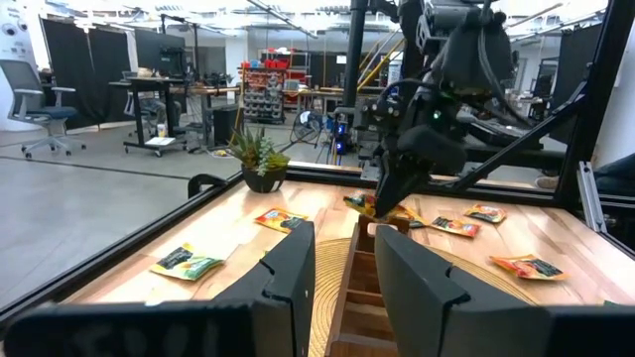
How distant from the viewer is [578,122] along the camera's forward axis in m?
0.64

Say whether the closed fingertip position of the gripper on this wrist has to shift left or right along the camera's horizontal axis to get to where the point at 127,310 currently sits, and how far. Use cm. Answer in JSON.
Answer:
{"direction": "left", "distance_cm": 3.2}

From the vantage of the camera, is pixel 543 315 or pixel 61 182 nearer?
pixel 543 315

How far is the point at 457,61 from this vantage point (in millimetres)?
286

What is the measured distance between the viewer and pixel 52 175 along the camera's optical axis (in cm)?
270.3

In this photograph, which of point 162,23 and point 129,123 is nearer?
point 162,23

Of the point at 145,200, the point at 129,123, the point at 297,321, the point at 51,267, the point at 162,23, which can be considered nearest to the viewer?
the point at 297,321

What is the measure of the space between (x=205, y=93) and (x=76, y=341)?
4.40 m

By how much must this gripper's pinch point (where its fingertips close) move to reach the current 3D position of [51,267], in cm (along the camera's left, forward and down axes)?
(136.6, 149.1, 41.3)

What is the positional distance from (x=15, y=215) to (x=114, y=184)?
61.2cm

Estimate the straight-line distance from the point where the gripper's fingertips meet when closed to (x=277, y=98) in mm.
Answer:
4119

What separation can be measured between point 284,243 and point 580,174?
0.80m

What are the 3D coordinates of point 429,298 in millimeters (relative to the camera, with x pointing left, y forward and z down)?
(-23, 67, 25)

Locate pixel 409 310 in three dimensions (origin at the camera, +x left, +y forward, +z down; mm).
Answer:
(-22, 78, 31)

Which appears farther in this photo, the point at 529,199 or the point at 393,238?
the point at 529,199

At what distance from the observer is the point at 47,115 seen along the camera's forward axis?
11.521 feet

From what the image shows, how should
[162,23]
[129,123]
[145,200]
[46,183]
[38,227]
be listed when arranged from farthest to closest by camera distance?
1. [129,123]
2. [162,23]
3. [46,183]
4. [145,200]
5. [38,227]

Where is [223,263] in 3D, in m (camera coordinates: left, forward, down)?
(0.146, 0.484, 0.123)

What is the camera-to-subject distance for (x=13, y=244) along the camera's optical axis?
1772mm

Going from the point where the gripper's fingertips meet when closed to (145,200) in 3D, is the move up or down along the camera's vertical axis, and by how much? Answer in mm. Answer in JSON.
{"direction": "down", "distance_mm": 120}

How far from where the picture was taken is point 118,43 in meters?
4.15

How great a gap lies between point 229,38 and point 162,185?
8.866 feet

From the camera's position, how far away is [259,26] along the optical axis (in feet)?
14.04

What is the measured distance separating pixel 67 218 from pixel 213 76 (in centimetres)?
282.1

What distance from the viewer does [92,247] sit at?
1767 mm

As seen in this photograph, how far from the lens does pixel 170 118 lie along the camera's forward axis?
3922 mm

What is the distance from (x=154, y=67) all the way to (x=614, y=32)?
421.0 cm
